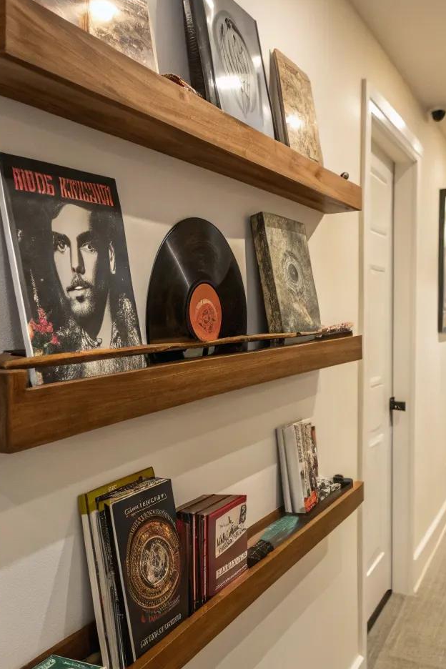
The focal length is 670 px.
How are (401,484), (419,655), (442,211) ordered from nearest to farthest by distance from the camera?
(419,655) < (401,484) < (442,211)

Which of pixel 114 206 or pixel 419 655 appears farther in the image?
pixel 419 655

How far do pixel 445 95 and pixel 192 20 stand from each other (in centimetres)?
240

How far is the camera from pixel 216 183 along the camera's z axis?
55.4 inches

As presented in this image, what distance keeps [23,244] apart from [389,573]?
2.99m

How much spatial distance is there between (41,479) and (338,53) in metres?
1.74

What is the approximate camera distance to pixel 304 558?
75.0 inches

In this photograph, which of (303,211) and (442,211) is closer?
(303,211)

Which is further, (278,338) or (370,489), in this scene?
(370,489)

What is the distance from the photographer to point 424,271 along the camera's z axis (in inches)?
141

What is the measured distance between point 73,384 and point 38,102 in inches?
15.1

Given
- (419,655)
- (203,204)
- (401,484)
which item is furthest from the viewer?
(401,484)

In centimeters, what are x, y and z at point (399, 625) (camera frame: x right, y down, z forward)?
(79, 130, 300)

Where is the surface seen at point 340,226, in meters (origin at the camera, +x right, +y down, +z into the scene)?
(0.39, -0.35, 2.19)

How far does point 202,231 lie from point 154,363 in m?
0.33

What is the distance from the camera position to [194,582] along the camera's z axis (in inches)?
47.4

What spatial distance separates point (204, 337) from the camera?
1274 millimetres

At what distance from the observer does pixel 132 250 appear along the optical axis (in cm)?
113

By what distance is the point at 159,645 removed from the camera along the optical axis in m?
1.04

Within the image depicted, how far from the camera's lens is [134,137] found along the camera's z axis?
1.10 metres

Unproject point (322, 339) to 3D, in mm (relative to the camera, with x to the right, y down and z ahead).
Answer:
(256, 11, 1707)

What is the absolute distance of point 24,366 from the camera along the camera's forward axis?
2.53 ft

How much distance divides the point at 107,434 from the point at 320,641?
1314 mm
